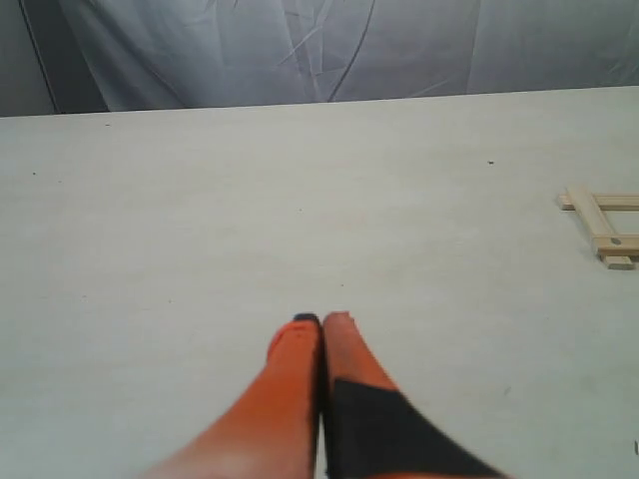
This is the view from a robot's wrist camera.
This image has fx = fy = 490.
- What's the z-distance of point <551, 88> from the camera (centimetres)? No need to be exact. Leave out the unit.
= 85
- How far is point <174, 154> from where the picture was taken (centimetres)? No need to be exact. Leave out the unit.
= 55
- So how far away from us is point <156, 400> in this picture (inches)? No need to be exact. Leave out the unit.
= 12
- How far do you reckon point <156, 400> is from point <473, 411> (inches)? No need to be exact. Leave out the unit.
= 7
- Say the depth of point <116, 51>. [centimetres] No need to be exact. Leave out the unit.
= 83
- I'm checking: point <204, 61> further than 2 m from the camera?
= nope
